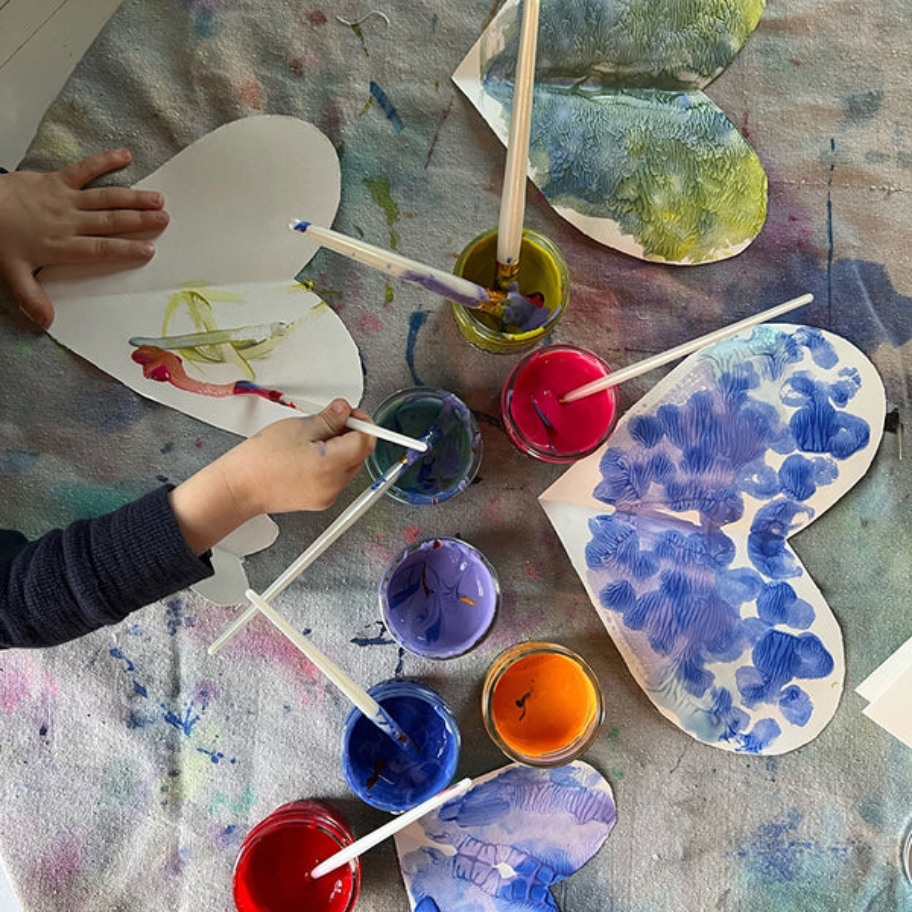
Find the depth of the jar of orange paint near (541,704). Use cm.
Answer:
73.7 cm
In three-dimensional space, how far apart are the white heart-shaped paper near (725,531) and the paint pot near (395,760)? Use cm.
Answer:
20.9 cm
Distance of the jar of purple paint near (440,598) from the lens? Use cm.
Answer:
74.1 cm
What depth would a depth sensor at the camera report for the white heart-shaped paper near (725,531)? Use cm.
Answer:
74.6 cm
distance camera the spot at (204,187)
Use cm.
Answer:
75.7 cm
distance camera the wooden stick in paint near (680,350)
Use cm.
Answer:
68.3 cm
How far does the jar of red paint near (295,861) sit from the spot at (171,399)? Use cm.
Answer:
24.7 cm
